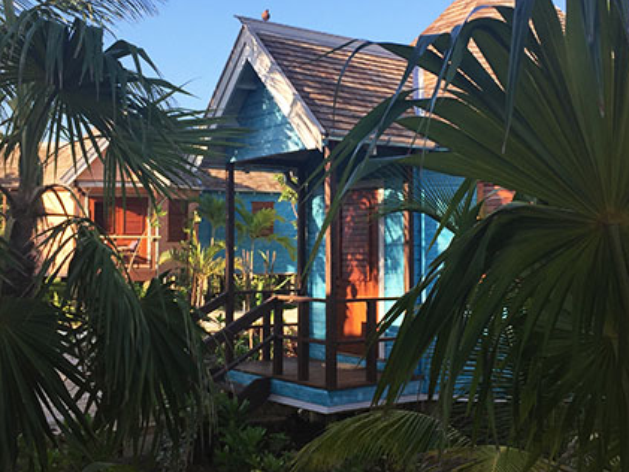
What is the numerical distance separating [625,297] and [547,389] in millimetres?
908

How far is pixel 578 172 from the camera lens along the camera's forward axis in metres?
2.17

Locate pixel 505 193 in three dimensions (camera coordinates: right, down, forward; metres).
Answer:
(2.36, -0.53, 9.60)

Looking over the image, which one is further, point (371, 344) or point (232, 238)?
point (232, 238)

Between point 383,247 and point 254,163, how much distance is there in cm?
221

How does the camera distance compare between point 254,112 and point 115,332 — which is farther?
point 254,112

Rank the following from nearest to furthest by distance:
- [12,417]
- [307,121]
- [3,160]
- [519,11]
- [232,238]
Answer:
[519,11] < [12,417] < [3,160] < [307,121] < [232,238]

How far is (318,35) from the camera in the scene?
36.8 feet

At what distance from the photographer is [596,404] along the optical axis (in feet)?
8.09

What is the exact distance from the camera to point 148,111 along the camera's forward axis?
17.1ft

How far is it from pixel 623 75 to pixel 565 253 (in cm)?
56

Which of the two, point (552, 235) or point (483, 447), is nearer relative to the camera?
point (552, 235)

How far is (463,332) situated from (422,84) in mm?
8601

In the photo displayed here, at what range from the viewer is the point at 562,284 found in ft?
7.61

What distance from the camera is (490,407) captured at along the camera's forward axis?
2489 mm

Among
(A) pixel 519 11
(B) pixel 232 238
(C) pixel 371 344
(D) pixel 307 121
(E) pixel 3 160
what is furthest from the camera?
(B) pixel 232 238

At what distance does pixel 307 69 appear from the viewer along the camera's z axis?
10102 millimetres

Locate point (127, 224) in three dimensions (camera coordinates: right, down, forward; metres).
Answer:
(-6.31, -0.39, 26.36)

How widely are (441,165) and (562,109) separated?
1.31 feet

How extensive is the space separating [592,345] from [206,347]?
3814mm

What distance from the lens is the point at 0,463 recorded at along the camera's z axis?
4160 mm

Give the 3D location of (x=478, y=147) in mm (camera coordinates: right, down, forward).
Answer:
(480, -260, 2259)

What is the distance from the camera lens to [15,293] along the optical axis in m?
5.18
